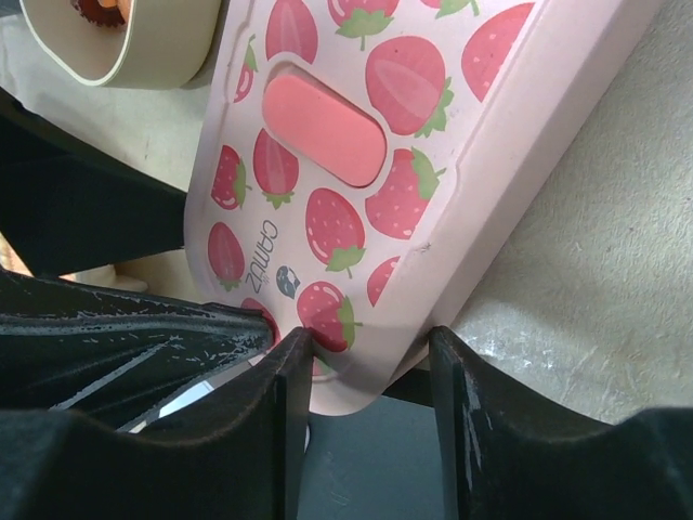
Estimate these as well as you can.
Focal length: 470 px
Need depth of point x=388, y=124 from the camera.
Approximately 11.6 centimetres.
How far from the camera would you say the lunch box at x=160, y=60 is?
Approximately 20.5 centimetres.
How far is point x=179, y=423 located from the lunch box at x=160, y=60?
Approximately 17.8 centimetres.
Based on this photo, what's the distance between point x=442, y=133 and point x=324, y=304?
Approximately 6.3 centimetres.
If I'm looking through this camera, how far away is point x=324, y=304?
Approximately 14.3 centimetres.
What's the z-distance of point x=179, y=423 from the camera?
Approximately 7.6 centimetres.
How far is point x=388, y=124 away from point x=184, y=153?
Approximately 17.0 centimetres.
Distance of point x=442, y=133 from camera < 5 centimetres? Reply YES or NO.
NO.
